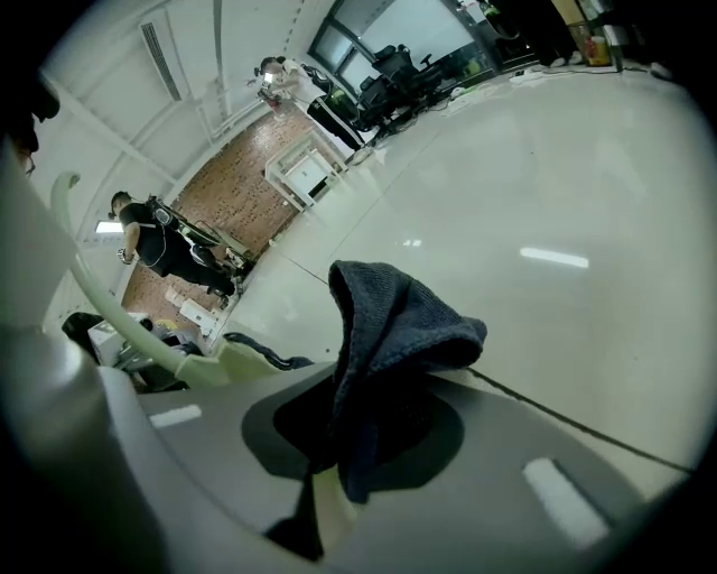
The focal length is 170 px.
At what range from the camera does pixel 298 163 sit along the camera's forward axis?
10.367 ft

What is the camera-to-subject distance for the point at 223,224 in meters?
2.997

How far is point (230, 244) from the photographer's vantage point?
287.7cm

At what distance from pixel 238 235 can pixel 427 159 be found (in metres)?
4.078

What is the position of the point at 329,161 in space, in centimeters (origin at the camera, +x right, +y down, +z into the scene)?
(-72.2, -289.2, 359.6)

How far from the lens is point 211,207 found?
2789 mm

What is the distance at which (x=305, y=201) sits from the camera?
2.072 metres

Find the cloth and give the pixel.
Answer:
(392, 325)

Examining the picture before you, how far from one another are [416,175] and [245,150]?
456.9cm

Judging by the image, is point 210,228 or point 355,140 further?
point 210,228

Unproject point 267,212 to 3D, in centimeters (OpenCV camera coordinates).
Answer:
(-208.7, -155.0, 340.3)

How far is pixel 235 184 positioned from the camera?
293.6 centimetres

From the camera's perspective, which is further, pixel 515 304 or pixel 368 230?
pixel 368 230

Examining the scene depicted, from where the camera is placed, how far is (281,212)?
11.680ft

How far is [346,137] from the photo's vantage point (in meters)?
1.358

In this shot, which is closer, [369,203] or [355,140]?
[369,203]

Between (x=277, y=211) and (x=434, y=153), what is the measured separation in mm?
3977

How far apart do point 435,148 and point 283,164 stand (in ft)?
6.807
